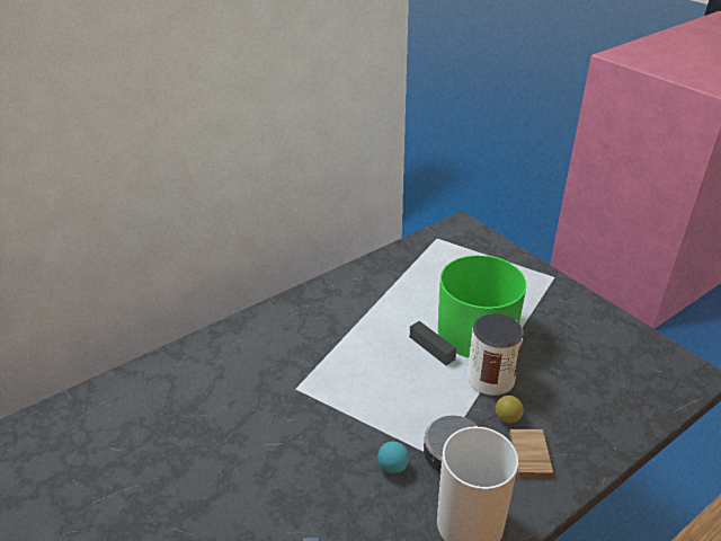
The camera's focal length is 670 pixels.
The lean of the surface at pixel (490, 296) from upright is 2°.
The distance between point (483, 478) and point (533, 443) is 12.1 cm.
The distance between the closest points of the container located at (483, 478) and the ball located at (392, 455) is 6.6 cm.
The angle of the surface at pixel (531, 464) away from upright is 90°.
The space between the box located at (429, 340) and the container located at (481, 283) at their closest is 0.9 cm.
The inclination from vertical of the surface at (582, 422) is 90°.
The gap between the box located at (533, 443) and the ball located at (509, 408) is 1.1 cm.
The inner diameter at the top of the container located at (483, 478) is 8.3 cm.
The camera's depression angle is 37°.
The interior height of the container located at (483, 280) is 11.0 cm.
